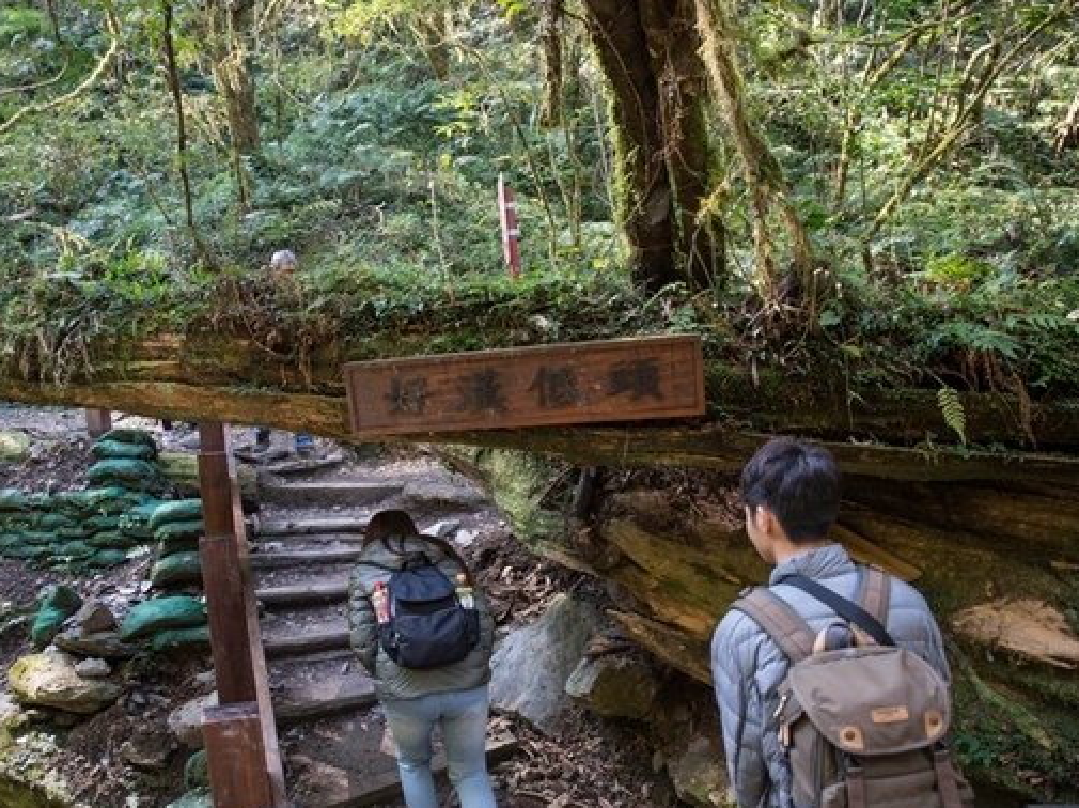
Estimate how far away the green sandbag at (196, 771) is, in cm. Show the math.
Endpoints: (194, 751), (197, 788)
Actual span ≈ 23.3 cm
Apparent span = √((197 - 194)² + (788 - 751)²) = 37 px
Focal length ≈ 890 px
Distance from the camera = focal length × actual span / apparent span = 890 × 23.3 / 37 = 560.5 cm
